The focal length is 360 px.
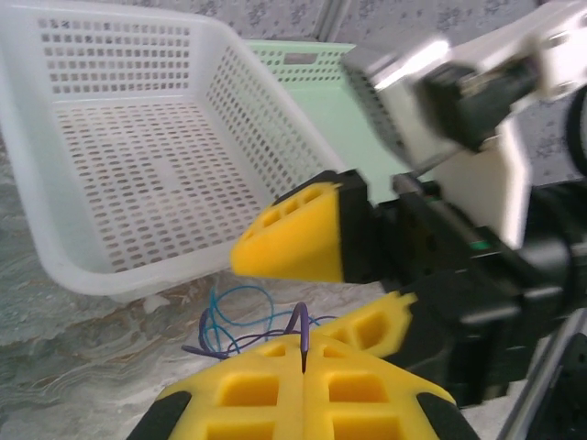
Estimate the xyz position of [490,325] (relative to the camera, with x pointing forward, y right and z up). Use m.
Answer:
(0.098, 0.053, -0.029)

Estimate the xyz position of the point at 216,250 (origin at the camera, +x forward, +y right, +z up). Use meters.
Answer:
(0.254, -0.057, -0.021)

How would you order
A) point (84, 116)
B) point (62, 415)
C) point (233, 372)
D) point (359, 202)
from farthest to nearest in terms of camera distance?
point (84, 116)
point (62, 415)
point (359, 202)
point (233, 372)

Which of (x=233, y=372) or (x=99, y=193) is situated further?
(x=99, y=193)

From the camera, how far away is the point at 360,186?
6.79 inches

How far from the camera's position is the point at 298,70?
595mm

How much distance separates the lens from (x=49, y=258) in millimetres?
210

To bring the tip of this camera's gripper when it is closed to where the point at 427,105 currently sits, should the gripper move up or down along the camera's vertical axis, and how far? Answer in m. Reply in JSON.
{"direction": "up", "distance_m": 0.069}

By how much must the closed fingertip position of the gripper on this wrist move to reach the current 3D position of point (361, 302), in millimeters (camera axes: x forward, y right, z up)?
(306, 69, -55)

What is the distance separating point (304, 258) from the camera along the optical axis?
7.37 inches

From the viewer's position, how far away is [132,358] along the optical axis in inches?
11.33

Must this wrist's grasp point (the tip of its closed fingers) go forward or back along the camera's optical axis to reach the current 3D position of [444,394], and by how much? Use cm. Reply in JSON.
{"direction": "back", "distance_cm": 3.0}

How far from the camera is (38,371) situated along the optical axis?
0.858ft

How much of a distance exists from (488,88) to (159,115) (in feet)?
1.475

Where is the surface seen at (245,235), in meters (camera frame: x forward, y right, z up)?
(0.183, -0.027, -0.007)

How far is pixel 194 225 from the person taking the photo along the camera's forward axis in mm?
379

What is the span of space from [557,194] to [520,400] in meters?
0.344

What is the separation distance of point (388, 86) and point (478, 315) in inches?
2.71

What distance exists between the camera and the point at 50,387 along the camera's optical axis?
0.259m

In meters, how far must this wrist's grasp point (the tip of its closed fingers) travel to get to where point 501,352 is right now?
0.060

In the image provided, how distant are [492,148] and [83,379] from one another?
306 millimetres

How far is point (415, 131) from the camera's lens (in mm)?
110

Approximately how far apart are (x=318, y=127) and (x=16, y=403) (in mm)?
487

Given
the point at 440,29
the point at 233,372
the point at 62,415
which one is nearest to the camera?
the point at 233,372

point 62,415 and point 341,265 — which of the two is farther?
point 62,415

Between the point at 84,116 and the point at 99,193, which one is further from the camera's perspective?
the point at 84,116

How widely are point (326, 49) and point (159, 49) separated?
0.274 meters
